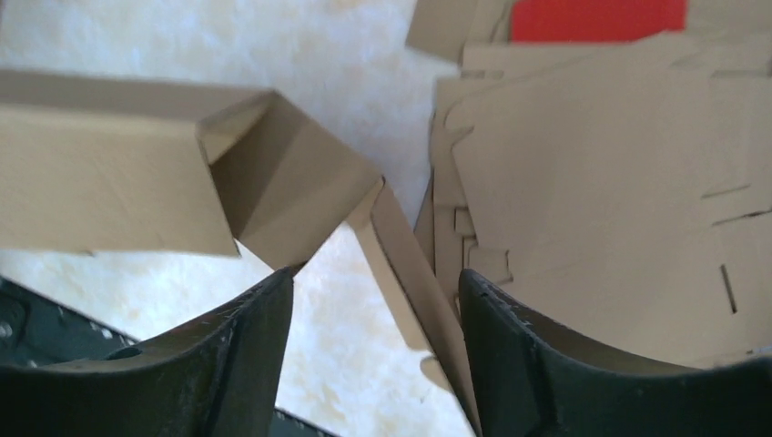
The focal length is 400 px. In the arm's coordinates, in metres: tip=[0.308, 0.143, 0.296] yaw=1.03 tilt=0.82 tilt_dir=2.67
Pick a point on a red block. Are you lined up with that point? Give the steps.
Red block: pixel (548, 20)
Going straight down, the gripper lands at: (398, 228)
Gap right in the picture: about 0.144 m
Gap up in the picture: about 0.203 m
Picture right, in the arm's axes = (cos(yaw), sin(yaw)) = (cos(1.03), sin(1.03)) = (0.515, 0.857)
Picture up, in the arm's axes = (-sin(yaw), cos(yaw)) = (-0.857, 0.515)
Move = gap right * picture right + gap up * picture up = 0.144 * (0.515, 0.857) + 0.203 * (-0.857, 0.515) = (-0.100, 0.228) m
Goal = tip + move = (0.308, 0.143) + (-0.100, 0.228) = (0.208, 0.371) m
Distance to move = sqrt((-0.100)^2 + 0.228^2) = 0.249 m
Lined up (within 0.02 m)? 0.249 >= 0.02, so no
